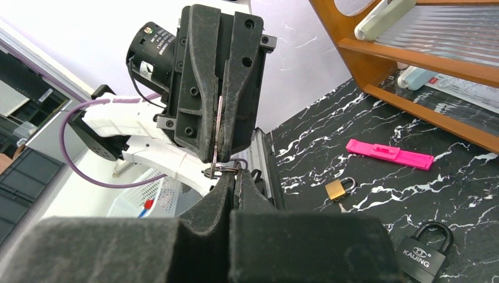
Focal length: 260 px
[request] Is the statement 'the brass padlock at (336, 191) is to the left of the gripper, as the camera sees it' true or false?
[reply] False.
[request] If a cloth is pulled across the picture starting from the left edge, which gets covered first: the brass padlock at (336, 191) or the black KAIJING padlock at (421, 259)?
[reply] The brass padlock.
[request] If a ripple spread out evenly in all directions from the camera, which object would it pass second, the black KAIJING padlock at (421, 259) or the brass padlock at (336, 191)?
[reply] The brass padlock.
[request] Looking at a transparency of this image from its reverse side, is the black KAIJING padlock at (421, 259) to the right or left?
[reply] Left.
